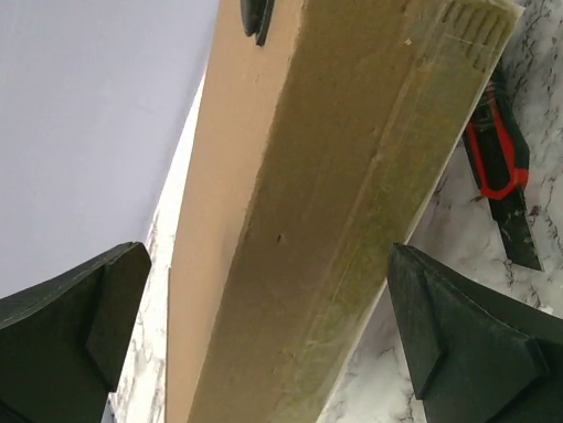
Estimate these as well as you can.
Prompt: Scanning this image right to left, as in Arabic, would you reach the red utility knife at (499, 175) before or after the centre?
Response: before

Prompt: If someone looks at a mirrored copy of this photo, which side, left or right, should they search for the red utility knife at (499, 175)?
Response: left

